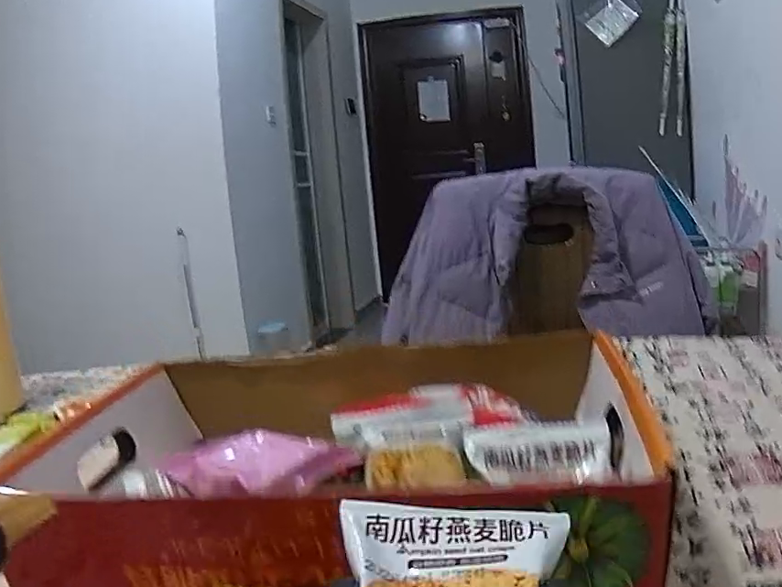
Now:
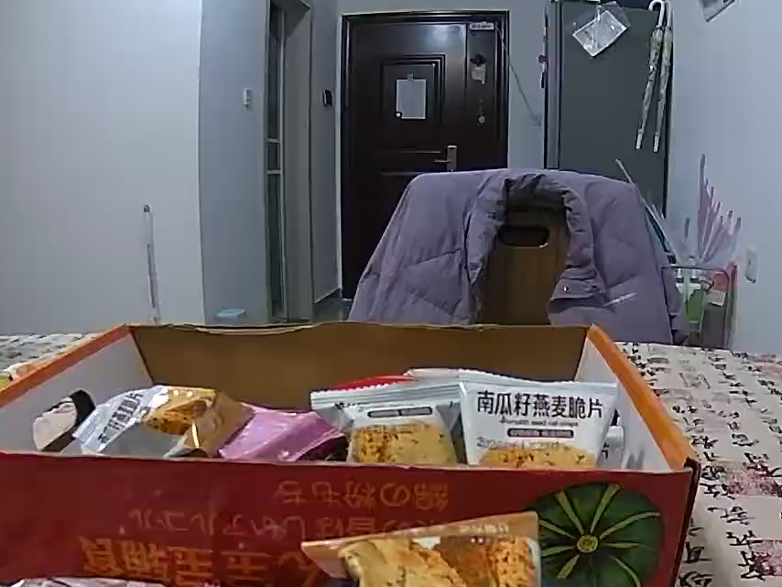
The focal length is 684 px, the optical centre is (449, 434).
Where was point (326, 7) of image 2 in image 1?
[340, 17]
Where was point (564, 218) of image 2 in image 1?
[586, 214]
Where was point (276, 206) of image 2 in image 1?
[309, 218]
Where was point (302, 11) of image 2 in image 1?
[317, 23]
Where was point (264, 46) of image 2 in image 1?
[281, 61]
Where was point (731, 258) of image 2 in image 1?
[760, 238]
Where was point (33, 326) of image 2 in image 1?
[75, 360]
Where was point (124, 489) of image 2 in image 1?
[163, 524]
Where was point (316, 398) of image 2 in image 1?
[337, 423]
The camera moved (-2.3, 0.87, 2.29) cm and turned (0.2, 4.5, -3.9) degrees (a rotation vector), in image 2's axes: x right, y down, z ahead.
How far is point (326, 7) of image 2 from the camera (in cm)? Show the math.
Same point in image 1: (340, 17)
Lens distortion: too large to triangulate
Depth by eye ≈ 391.5 cm
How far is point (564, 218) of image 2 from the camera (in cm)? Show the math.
Same point in image 1: (586, 214)
Lens distortion: too large to triangulate
Depth by eye ≈ 119.1 cm
